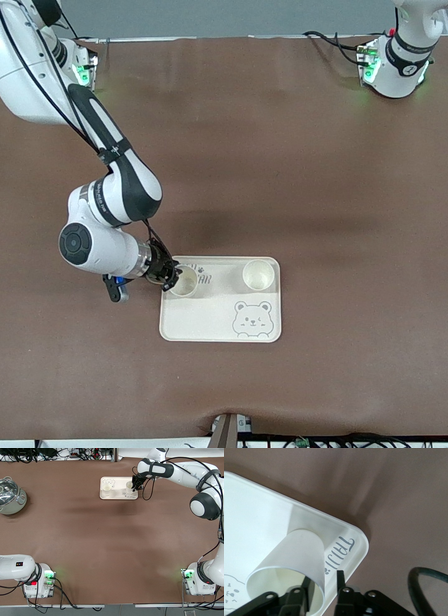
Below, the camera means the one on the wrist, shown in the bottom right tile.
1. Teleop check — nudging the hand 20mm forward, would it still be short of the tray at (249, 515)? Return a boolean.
True
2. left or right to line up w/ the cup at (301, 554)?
left
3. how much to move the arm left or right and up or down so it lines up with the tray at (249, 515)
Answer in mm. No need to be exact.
left 103, up 67
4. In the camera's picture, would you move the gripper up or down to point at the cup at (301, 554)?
up
